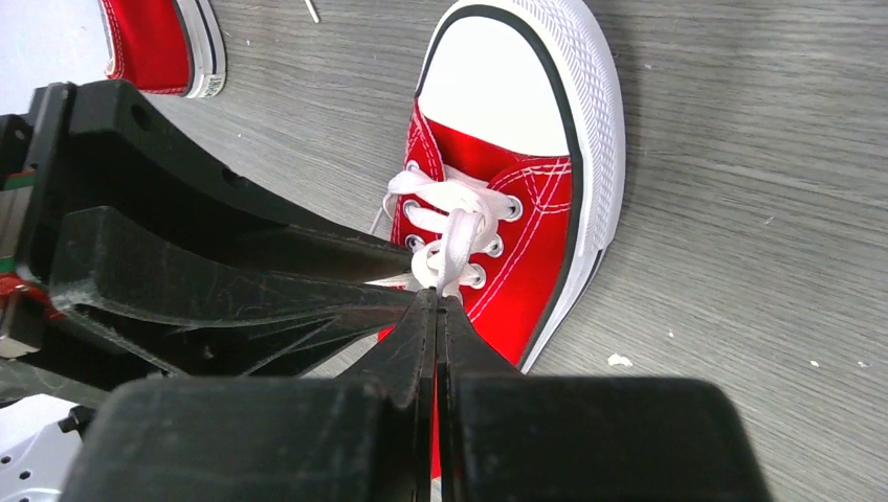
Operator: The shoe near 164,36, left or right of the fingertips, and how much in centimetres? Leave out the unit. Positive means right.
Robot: -18.8
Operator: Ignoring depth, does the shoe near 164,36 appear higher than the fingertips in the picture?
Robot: yes
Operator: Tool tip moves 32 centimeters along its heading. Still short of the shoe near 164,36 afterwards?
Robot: no
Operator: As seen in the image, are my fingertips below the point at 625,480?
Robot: no
